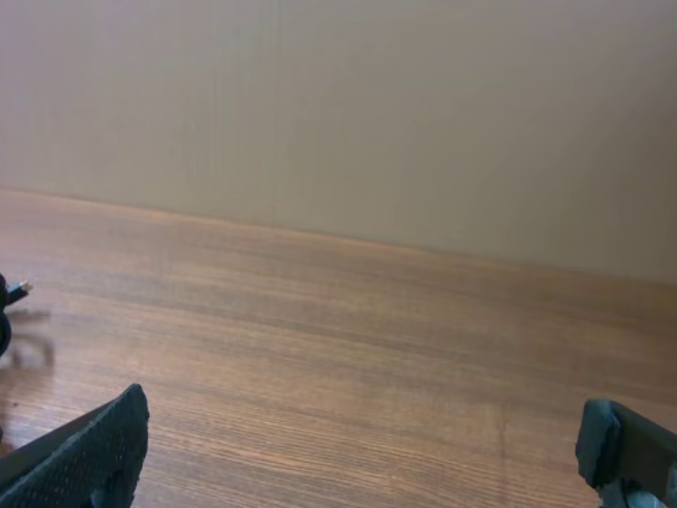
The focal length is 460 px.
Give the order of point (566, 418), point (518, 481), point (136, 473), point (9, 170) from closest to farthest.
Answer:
1. point (136, 473)
2. point (518, 481)
3. point (566, 418)
4. point (9, 170)

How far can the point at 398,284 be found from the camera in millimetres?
530

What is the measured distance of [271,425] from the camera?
333 millimetres

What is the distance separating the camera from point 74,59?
2.064 ft

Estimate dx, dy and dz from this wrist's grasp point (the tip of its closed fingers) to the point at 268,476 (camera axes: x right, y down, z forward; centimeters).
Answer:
(-5.0, 10.7, 19.9)

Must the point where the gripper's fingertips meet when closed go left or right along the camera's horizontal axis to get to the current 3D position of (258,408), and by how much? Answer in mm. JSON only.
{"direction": "left", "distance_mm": 65}

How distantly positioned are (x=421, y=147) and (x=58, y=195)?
55.0 cm

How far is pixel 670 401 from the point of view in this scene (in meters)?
0.37

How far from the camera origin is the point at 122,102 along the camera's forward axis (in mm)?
638

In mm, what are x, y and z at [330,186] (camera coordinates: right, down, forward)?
(-9, -91, 621)

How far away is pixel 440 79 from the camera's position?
0.54 m

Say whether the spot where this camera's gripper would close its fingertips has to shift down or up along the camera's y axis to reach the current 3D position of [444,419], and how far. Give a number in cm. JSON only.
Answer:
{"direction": "down", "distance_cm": 9.2}

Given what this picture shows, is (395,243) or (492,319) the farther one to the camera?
(395,243)

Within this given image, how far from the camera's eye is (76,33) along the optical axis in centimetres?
61.3

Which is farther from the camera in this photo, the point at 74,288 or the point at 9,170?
the point at 9,170

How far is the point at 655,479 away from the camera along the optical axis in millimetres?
71

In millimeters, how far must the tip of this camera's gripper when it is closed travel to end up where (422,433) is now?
262

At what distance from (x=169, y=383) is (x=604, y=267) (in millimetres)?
540

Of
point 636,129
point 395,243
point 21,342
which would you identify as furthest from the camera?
point 395,243

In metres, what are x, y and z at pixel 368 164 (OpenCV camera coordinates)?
(0.041, -0.117, 0.598)

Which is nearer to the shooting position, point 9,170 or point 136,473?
point 136,473

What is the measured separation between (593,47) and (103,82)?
615 mm

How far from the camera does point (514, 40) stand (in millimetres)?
501

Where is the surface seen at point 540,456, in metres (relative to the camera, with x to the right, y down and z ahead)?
(0.145, 0.144, 0.315)

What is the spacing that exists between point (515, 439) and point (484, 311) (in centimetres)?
17.9

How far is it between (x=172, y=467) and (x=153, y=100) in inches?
19.49

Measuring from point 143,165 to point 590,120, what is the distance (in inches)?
23.42
